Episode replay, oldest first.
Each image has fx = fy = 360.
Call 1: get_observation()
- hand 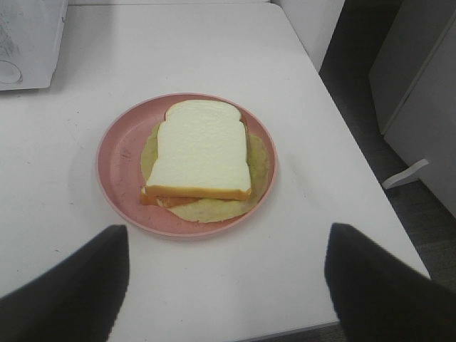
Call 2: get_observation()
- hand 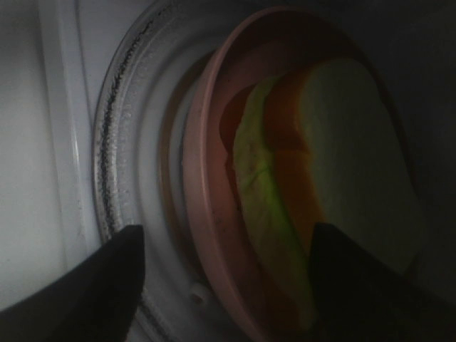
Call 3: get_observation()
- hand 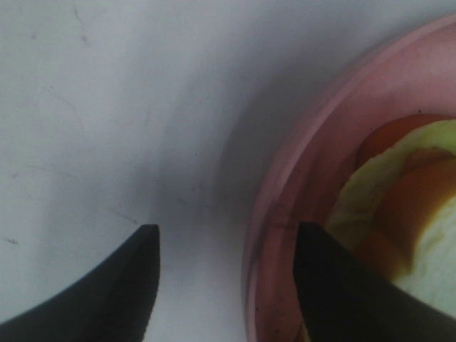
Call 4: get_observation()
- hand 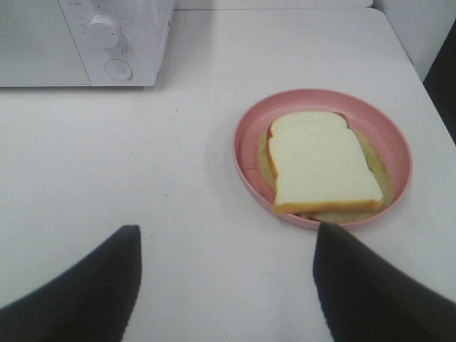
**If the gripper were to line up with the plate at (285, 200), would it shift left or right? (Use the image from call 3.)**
right

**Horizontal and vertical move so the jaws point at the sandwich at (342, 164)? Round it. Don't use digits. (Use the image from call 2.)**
six centimetres right, then zero centimetres up

